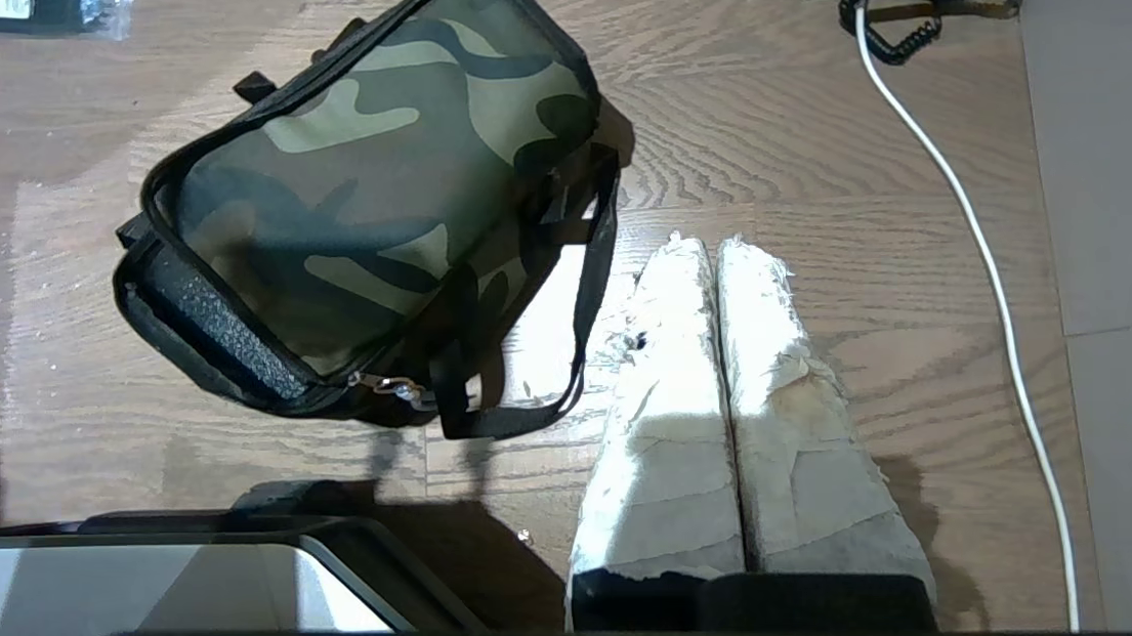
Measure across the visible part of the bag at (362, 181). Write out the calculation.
True span ~ 34.9 cm
Edge pixels: (180, 148), (616, 228)
Apparent span = sqrt((616 - 180)**2 + (228 - 148)**2) = 443 px
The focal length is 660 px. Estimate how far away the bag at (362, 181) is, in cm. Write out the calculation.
Distance = focal length * true span / apparent span = 660 * 34.9 / 443 = 52.0 cm
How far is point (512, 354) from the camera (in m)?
0.632
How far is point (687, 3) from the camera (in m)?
0.677
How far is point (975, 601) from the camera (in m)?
0.593
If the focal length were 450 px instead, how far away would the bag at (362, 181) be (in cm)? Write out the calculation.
Distance = focal length * true span / apparent span = 450 * 34.9 / 443 = 35.5 cm
